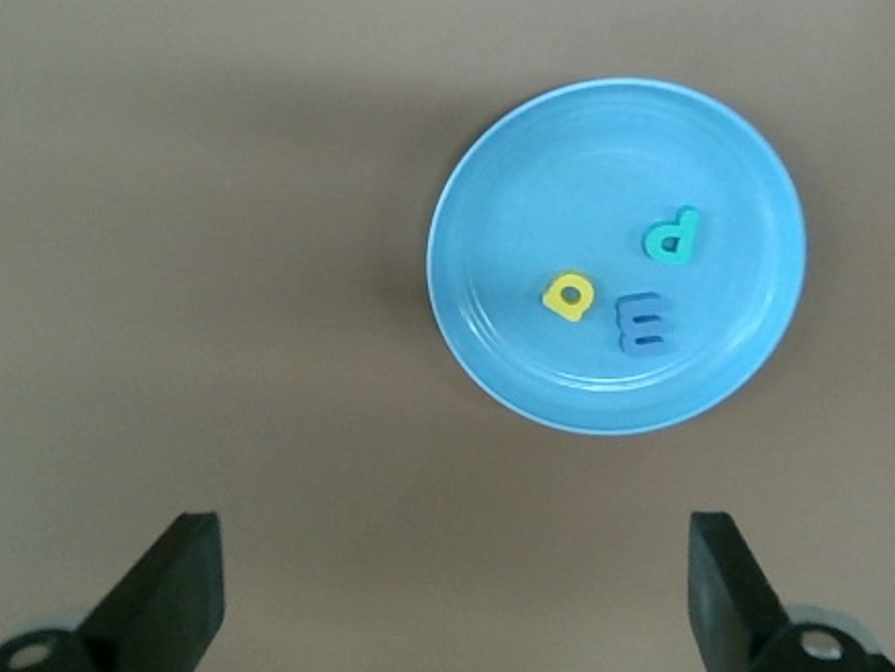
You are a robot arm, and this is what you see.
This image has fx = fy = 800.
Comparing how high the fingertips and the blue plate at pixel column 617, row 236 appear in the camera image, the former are lower.
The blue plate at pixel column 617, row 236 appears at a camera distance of 43.0 centimetres.
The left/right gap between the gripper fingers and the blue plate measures 6.9 centimetres to the right.
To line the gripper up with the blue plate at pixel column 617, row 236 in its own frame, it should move 6.9 centimetres to the right and 3.5 centimetres up.
